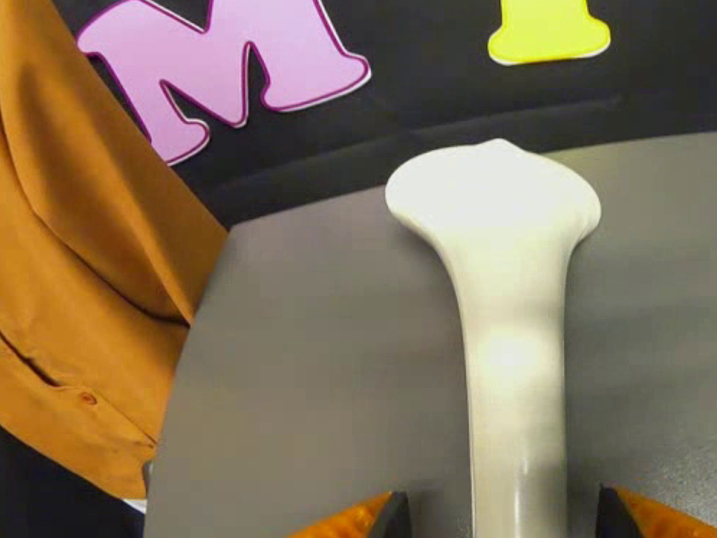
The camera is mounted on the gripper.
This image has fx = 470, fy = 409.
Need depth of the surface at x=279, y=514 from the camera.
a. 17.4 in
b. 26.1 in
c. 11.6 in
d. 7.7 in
d
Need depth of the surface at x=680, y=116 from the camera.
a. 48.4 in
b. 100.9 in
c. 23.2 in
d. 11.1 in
c
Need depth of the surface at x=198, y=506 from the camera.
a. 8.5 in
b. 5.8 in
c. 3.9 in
a
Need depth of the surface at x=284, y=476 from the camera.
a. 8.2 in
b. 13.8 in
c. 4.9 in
a
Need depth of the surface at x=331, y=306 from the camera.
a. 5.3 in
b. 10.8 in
b
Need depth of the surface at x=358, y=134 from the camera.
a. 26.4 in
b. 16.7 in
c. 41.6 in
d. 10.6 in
a
